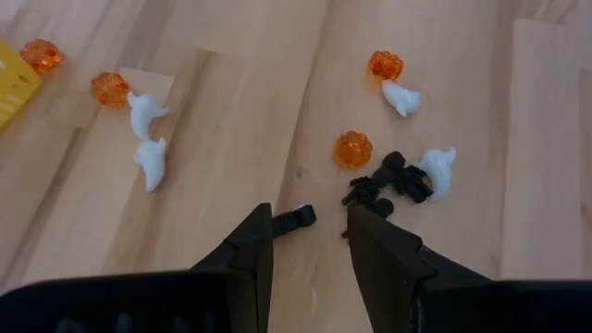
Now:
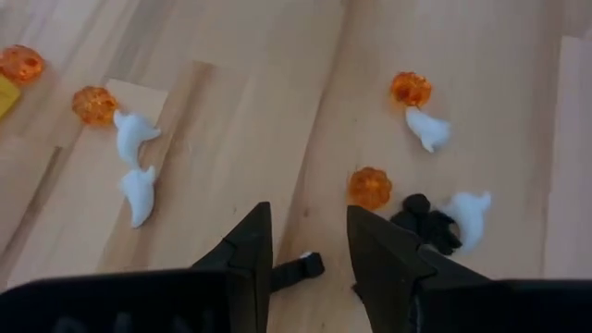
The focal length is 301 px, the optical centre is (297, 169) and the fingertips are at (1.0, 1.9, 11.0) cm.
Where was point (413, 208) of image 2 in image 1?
[391, 165]
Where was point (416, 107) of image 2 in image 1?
[391, 80]
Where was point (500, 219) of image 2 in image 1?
[466, 172]
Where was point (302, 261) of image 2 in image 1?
[298, 212]
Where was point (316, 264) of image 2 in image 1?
[309, 214]
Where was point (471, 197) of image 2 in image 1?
[440, 153]
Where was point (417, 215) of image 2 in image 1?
[394, 170]
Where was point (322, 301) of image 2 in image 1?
[315, 246]
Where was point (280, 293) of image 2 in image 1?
[279, 241]
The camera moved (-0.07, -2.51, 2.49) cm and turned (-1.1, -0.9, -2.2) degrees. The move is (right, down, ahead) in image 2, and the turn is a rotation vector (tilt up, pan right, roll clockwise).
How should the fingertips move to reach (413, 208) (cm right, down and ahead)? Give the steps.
Same point in image 1: (391, 165)
Lens distortion: small
Corrected for the turn = (391, 165) rotated by (1.1, 0.9, 2.2) degrees = (396, 163)
Disparity in y = 163 − 208 = -45 px
Pixels from centre = 163 − 169 = -6 px
Depth = (focal length × move down − pixels from centre × move ahead) ÷ disparity = (301 × (-2.51) − (-6) × 2.49) ÷ (-45) = (-755.51 − (-14.94)) ÷ (-45) = -740.57 ÷ (-45) = 16.5 cm
Right of the camera = (x − centre x) × depth ÷ focal length = (413 − 297) × 16.5 ÷ 301 = 6.4 cm
Down from the camera = (y − centre y) × depth ÷ focal length = (208 − 169) × 16.5 ÷ 301 = 2.1 cm
Offset = (right, down, depth) − fingertips = (6.4, 2.1, 16.5) − (1.0, 1.9, 11.0) = (5.4, 0.2, 5.5) cm
If I closed now, would that point be between the fingertips? no
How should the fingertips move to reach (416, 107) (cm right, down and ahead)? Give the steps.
Same point in image 1: (391, 80)
Lens distortion: small
Corrected for the turn = (391, 80) rotated by (1.1, 0.9, 2.2) degrees = (400, 77)
Disparity in y = 77 − 107 = -30 px
Pixels from centre = 77 − 169 = -92 px
Depth = (focal length × move down − pixels from centre × move ahead) ÷ disparity = (301 × (-2.51) − (-92) × 2.49) ÷ (-30) = (-755.51 − (-229.08)) ÷ (-30) = -526.43 ÷ (-30) = 17.5 cm
Right of the camera = (x − centre x) × depth ÷ focal length = (416 − 297) × 17.5 ÷ 301 = 6.9 cm
Down from the camera = (y − centre y) × depth ÷ focal length = (107 − 169) × 17.5 ÷ 301 = -3.6 cm
Offset = (right, down, depth) − fingertips = (6.9, -3.6, 17.5) − (1.0, 1.9, 11.0) = (5.9, -5.5, 6.5) cm
If I closed now, would that point be between the fingertips? no
